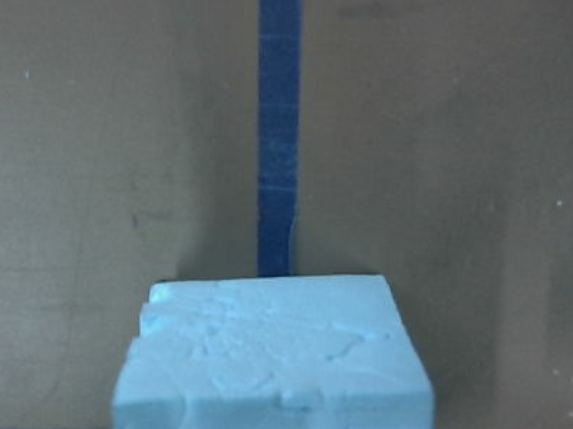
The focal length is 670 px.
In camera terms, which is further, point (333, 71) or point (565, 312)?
point (565, 312)

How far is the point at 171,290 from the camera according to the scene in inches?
6.40

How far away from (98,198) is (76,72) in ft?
0.10

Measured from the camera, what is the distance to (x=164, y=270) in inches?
6.87

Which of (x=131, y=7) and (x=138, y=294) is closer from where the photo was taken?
(x=131, y=7)

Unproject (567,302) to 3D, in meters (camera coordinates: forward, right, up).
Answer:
(0.182, 0.074, -0.023)

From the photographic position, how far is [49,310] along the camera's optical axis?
17.7cm

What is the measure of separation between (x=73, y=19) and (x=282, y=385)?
97 millimetres

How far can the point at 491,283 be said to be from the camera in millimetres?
179

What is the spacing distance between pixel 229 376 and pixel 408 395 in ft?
0.11

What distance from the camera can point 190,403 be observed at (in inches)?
4.76

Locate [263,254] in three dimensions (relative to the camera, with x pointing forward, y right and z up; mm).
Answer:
(174, -6, -11)

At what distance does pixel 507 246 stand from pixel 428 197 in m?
0.03

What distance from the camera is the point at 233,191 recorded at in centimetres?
16.9

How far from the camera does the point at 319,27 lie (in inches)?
6.23

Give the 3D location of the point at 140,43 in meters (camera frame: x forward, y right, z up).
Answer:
(0.157, -0.035, 0.041)

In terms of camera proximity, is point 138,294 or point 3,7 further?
point 138,294

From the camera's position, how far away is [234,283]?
0.17 metres

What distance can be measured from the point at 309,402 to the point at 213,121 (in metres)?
0.07

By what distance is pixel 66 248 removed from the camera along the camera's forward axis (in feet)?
0.56
